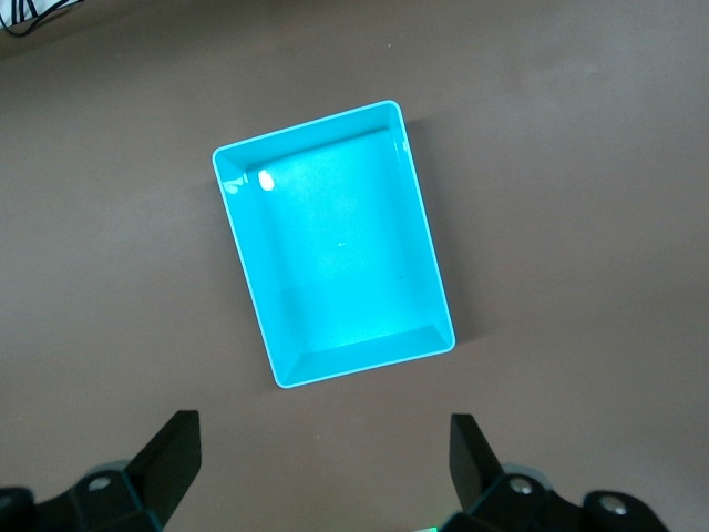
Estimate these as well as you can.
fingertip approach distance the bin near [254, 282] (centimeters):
40.2
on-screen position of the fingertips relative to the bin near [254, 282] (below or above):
below
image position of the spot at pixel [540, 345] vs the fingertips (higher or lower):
higher
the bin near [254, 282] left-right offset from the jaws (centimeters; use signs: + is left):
12.0
